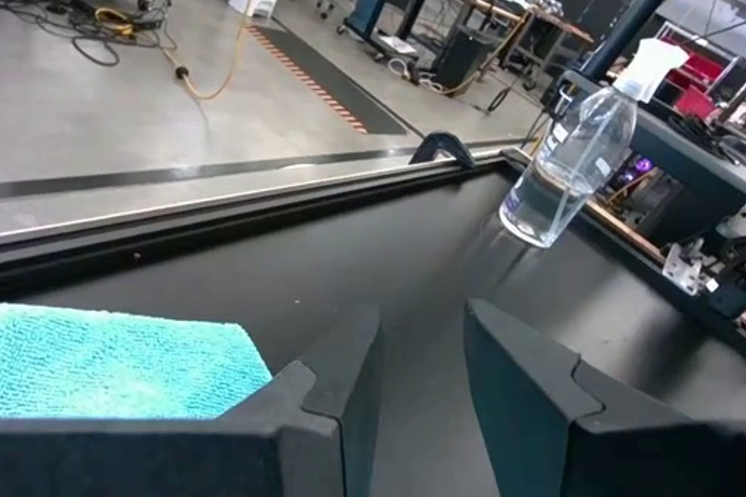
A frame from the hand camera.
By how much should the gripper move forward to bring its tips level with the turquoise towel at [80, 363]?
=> Looks like 5.8 cm.
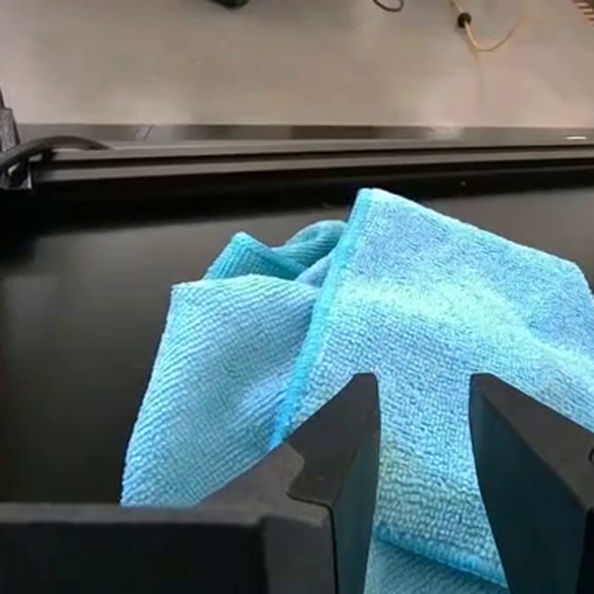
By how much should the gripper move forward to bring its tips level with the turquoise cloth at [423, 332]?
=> Looks like 6.7 cm.
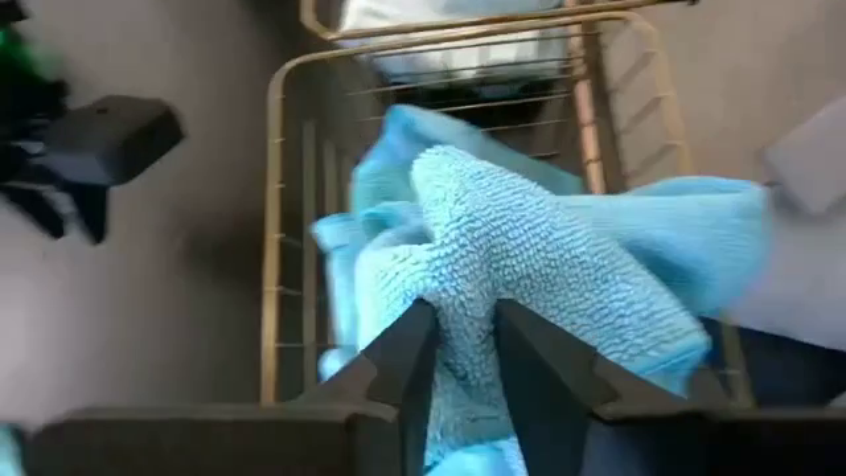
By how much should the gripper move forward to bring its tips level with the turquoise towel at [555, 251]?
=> Looks like 1.0 cm.
